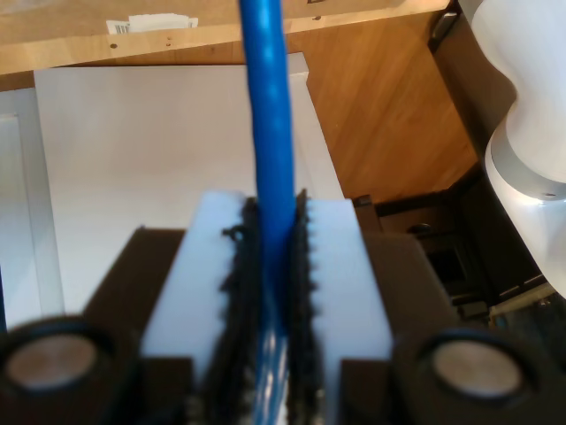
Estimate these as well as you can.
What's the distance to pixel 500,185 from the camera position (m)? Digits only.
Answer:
0.531
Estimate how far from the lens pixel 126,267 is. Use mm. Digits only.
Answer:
82
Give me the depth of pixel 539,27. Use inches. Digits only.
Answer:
17.4
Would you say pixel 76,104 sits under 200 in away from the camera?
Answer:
yes
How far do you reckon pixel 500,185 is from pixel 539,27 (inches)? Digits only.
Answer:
6.0
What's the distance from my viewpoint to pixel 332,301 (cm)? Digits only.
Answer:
7.7
